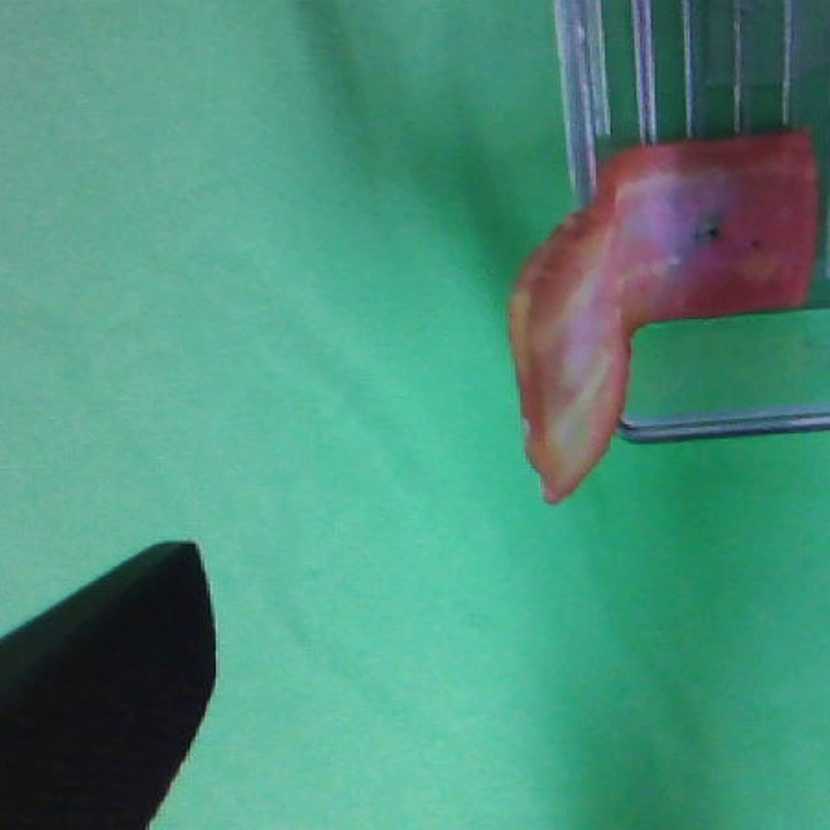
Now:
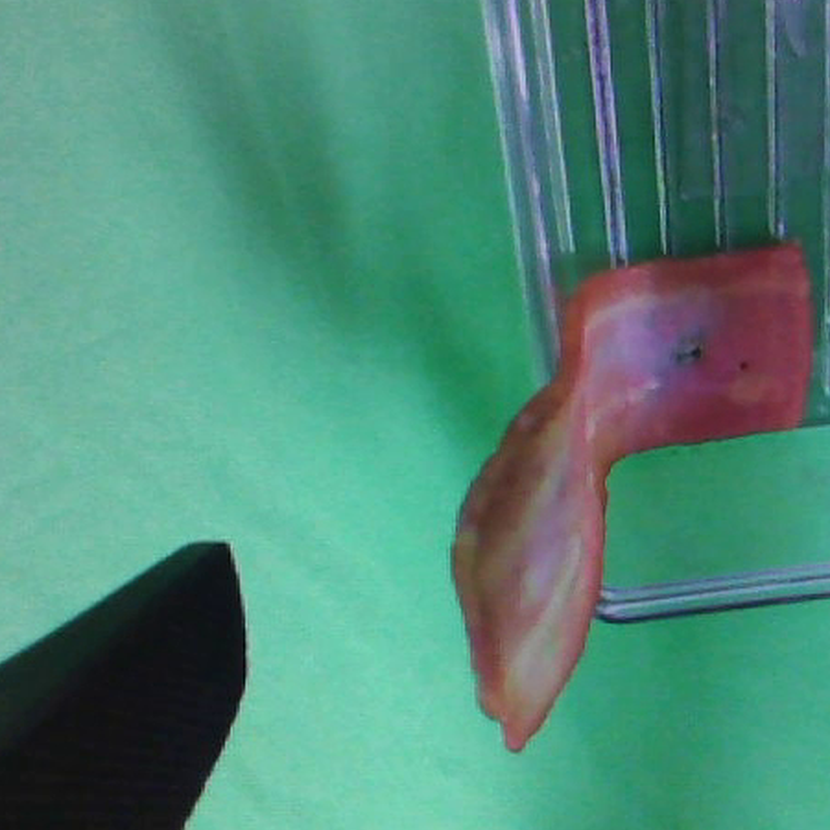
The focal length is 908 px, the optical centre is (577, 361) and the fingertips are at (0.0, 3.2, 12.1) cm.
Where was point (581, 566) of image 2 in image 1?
[609, 379]
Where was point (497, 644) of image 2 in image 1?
[542, 401]
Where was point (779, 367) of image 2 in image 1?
[786, 248]
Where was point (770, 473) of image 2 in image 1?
[773, 342]
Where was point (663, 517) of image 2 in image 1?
[677, 372]
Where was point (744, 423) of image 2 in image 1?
[753, 299]
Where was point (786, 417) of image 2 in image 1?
[791, 296]
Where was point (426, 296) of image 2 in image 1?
[476, 162]
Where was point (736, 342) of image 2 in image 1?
[750, 221]
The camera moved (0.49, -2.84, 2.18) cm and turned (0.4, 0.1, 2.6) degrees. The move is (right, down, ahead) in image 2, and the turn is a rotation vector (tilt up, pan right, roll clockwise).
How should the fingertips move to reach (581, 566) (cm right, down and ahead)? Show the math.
Match in image 1: (609, 379)
Lens distortion: small
With the camera's turn undone = (609, 379) rotated by (-0.4, -0.1, -2.6) degrees = (608, 384)
Disparity in y = 384 - 566 = -182 px
Pixels from centre = 384 - 361 = 23 px
Depth = (focal length * move down - pixels from centre * move ahead) / disparity = (908 * (-2.84) - 23 * 2.18) / (-182) = (-2578.72 - 50.14) / (-182) = -2628.86 / (-182) = 14.4 cm
Right of the camera = (x - centre x) * depth / focal length = (581 - 577) * 14.4 / 908 = 0.1 cm
Down from the camera = (y - centre y) * depth / focal length = (566 - 361) * 14.4 / 908 = 3.3 cm
Offset = (right, down, depth) - fingertips = (0.1, 3.3, 14.4) - (0.0, 3.2, 12.1) = (0.1, 0.1, 2.3) cm
Is that point where the fingertips would close? no
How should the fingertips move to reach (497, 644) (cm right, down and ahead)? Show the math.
Match in image 1: (542, 401)
Lens distortion: small
With the camera's turn undone = (542, 401) rotated by (-0.4, -0.1, -2.6) degrees = (542, 409)
Disparity in y = 409 - 644 = -235 px
Pixels from centre = 409 - 361 = 48 px
Depth = (focal length * move down - pixels from centre * move ahead) / disparity = (908 * (-2.84) - 48 * 2.18) / (-235) = (-2578.72 - 104.64) / (-235) = -2683.36 / (-235) = 11.4 cm
Right of the camera = (x - centre x) * depth / focal length = (497 - 577) * 11.4 / 908 = -1.0 cm
Down from the camera = (y - centre y) * depth / focal length = (644 - 361) * 11.4 / 908 = 3.6 cm
Offset = (right, down, depth) - fingertips = (-1.0, 3.6, 11.4) - (0.0, 3.2, 12.1) = (-1.0, 0.4, -0.7) cm
Is that point where the fingertips would close? yes
